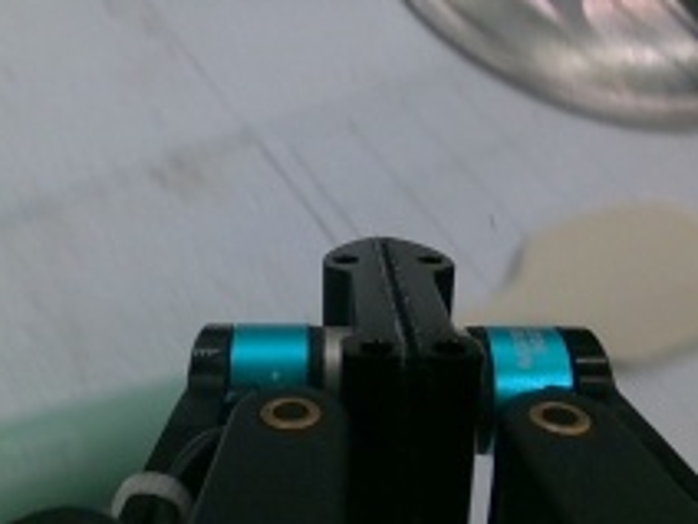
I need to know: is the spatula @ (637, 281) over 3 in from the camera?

Yes

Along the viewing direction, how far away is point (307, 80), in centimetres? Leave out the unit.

21.1

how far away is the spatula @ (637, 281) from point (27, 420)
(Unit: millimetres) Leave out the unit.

149

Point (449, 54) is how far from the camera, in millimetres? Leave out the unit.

234

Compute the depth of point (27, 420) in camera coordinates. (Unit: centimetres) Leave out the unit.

12.9

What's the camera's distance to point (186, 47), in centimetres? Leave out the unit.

20.8

